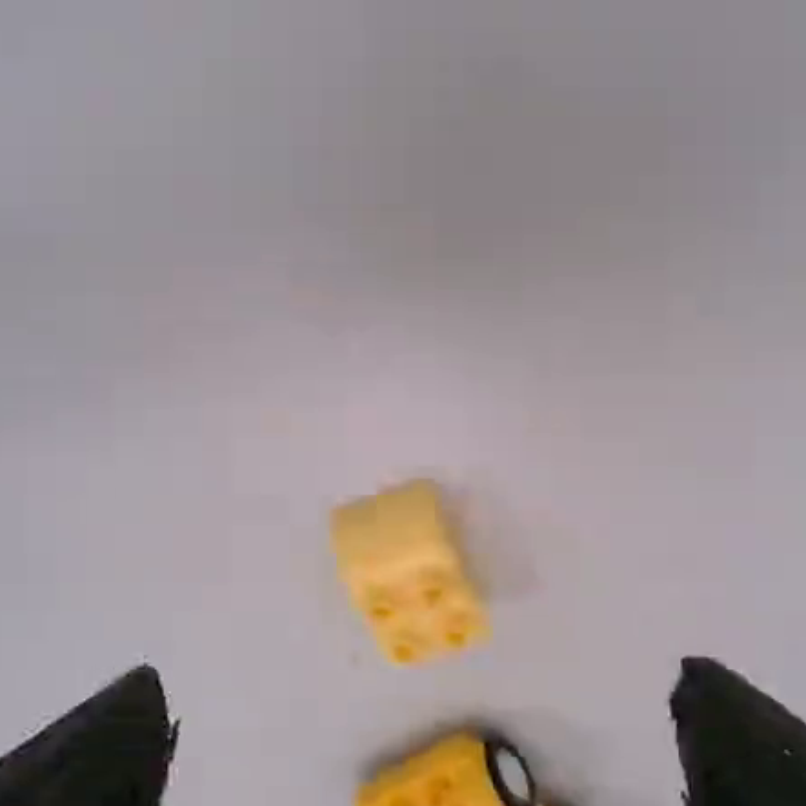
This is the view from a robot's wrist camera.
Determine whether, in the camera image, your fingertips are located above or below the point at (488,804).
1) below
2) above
2
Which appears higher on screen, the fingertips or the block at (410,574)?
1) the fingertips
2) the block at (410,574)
2
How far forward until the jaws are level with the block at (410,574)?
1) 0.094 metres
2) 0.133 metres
1
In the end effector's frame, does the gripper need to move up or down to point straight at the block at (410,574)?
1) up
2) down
2
